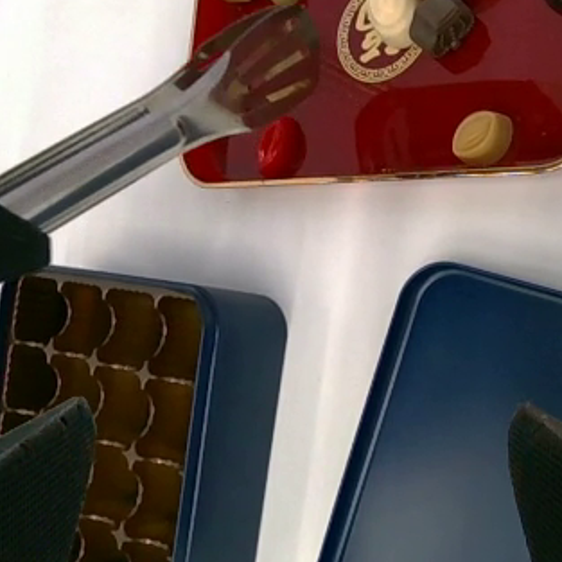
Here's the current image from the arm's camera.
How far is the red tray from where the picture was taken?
In camera coordinates, the red tray has a depth of 35.8 cm.

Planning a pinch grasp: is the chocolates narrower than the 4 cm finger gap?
Yep.

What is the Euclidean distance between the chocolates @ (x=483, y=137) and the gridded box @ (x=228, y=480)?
The estimated distance from the gridded box to the chocolates is 20.1 cm.

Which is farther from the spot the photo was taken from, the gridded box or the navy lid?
Of the gridded box and the navy lid, the one farther from the camera is the gridded box.

